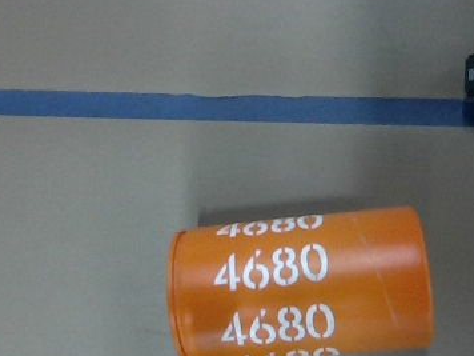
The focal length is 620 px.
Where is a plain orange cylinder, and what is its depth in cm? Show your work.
Pixel: (314, 286)
Edges: (167, 299), (429, 275)
Size in pixels = √((429 - 167)² + (299 - 275)²) = 263 px
Actual size ≈ 8.0 cm
Distance = focal length · actual size / size in pixels = 620 · 8.0 / 263 = 18.9 cm
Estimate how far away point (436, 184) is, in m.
0.227
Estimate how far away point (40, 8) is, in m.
0.237
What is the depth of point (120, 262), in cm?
23.7
